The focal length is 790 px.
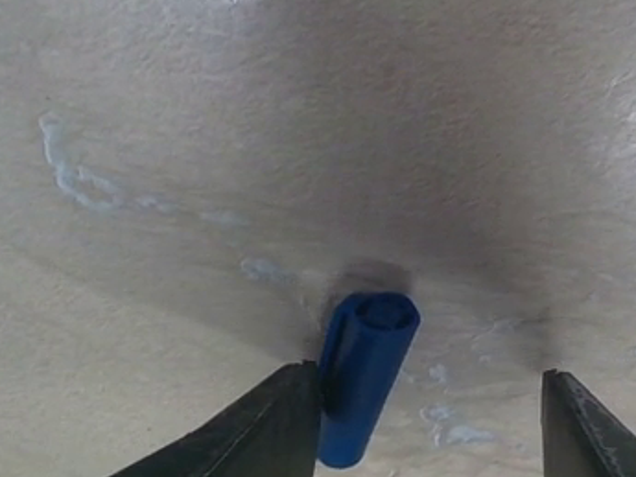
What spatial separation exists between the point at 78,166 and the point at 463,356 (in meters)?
0.075

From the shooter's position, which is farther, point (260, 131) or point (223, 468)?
point (260, 131)

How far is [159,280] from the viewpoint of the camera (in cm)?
15.0

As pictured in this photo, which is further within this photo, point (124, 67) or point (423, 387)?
point (423, 387)

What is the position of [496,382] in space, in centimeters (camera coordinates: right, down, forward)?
(3.5, 2.9, 15.3)

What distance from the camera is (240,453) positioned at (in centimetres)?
10.1

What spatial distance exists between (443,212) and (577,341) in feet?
0.128

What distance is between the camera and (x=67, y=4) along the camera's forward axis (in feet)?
0.394

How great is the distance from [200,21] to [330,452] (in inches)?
3.46

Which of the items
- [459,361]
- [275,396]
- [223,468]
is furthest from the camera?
[459,361]

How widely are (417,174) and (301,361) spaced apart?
0.162 ft

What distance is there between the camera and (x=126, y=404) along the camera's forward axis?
0.172 m

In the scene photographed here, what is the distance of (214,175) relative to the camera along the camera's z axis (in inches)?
5.26

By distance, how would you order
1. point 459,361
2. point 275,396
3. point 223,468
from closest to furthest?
point 223,468
point 275,396
point 459,361

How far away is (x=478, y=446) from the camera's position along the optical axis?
16.6 centimetres

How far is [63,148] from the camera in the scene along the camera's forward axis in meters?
0.135

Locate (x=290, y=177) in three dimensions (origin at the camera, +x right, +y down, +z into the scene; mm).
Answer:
(-4, -10, 132)

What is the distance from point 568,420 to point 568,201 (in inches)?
1.46

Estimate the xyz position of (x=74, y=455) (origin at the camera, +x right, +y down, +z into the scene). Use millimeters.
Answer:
(-52, 48, 185)

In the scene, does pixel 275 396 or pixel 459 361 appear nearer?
pixel 275 396

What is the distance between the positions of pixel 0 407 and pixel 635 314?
0.130 metres

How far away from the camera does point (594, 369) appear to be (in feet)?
0.485

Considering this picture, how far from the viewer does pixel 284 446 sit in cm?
12.1
